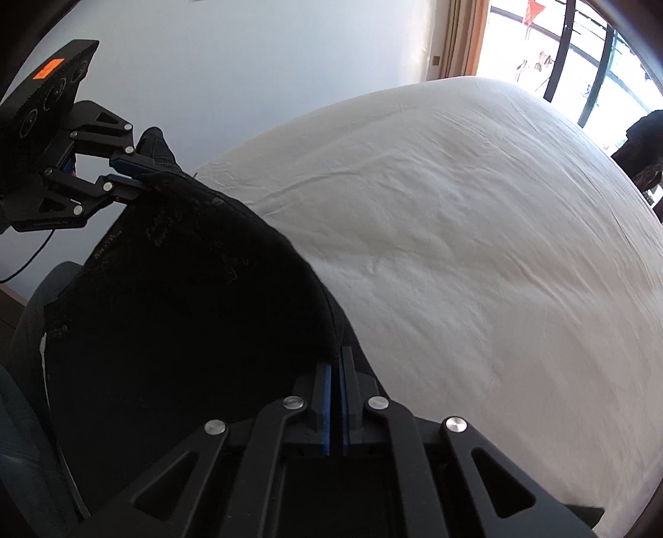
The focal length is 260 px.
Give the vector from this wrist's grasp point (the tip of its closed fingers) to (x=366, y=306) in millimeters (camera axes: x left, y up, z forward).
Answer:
(-26, 19, 74)

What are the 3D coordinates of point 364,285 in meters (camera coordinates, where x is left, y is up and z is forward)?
(-0.027, 0.000, 0.211)

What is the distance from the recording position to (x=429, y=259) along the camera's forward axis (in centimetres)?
22.1

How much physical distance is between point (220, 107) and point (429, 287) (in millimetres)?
1071

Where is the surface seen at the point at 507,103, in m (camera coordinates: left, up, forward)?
(-0.464, 0.482, 0.419)

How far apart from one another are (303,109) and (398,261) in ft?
4.24

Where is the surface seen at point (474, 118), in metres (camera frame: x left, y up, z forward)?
(-0.269, 0.317, 0.349)

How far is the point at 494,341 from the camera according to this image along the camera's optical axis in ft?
0.62

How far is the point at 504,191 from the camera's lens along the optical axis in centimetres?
26.3

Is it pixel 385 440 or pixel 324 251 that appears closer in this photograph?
pixel 385 440

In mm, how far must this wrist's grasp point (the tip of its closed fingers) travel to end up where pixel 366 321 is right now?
74

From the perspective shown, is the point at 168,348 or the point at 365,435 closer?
the point at 365,435

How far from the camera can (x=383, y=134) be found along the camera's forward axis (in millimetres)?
304

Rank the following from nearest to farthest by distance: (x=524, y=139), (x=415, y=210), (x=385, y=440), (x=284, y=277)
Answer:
(x=385, y=440) → (x=284, y=277) → (x=415, y=210) → (x=524, y=139)

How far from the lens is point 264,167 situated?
0.28m

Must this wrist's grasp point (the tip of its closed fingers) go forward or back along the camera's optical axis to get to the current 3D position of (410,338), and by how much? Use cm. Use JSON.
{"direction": "forward", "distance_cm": 6.2}

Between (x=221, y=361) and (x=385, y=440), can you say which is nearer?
(x=385, y=440)

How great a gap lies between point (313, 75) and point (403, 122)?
1.03 metres

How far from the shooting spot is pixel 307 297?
120 mm

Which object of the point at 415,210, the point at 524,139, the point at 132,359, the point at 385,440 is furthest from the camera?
the point at 524,139

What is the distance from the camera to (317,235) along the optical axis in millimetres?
232

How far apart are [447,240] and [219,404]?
25.0 centimetres

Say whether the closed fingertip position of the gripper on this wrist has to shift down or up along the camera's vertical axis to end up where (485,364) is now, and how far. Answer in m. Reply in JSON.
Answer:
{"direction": "down", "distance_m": 0.030}

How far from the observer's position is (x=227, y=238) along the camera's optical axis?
0.12 metres

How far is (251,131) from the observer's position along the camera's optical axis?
1.00 meters

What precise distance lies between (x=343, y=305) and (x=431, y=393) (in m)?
0.10

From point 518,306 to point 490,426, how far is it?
117 mm
